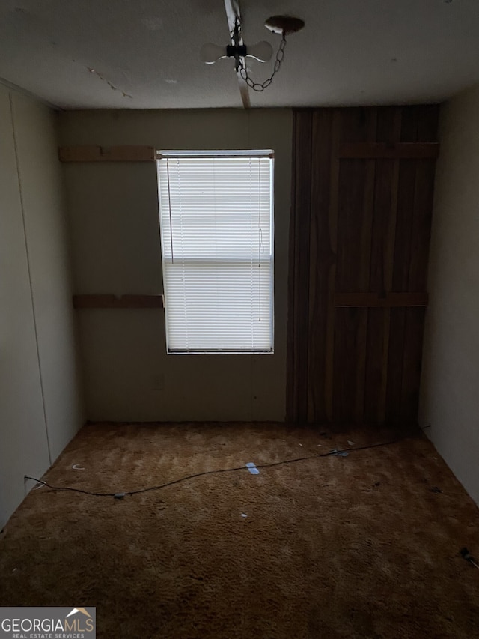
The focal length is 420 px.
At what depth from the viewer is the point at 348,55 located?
205 cm

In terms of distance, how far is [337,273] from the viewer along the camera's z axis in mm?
3285

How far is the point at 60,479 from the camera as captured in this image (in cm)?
281

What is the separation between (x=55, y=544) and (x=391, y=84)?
3228 millimetres

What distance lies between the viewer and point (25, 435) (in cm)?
261

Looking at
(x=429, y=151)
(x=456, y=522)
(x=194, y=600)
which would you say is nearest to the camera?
(x=194, y=600)

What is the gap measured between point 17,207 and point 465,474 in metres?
3.25

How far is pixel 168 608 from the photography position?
1.85 meters

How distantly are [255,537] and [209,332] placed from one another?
1.64 m

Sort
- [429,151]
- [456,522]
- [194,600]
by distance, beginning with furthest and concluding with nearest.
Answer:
1. [429,151]
2. [456,522]
3. [194,600]

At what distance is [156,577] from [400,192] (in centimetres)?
293

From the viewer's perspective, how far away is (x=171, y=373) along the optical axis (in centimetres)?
351

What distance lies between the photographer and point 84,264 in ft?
11.0

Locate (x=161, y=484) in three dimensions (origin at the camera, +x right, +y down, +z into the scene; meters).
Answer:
(-0.51, 1.08, 2.75)

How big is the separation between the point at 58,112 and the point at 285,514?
10.4 ft

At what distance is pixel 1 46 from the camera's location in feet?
6.25

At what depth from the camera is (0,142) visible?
94.4 inches

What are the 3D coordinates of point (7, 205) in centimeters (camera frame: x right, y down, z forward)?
(-136, -67, 246)

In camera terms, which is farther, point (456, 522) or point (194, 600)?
point (456, 522)

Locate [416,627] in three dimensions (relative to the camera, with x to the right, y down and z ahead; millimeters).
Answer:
(740, 1285, 1756)

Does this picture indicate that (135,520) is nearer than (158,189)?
Yes

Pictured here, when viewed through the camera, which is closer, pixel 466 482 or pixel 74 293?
pixel 466 482

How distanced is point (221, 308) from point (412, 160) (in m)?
1.81
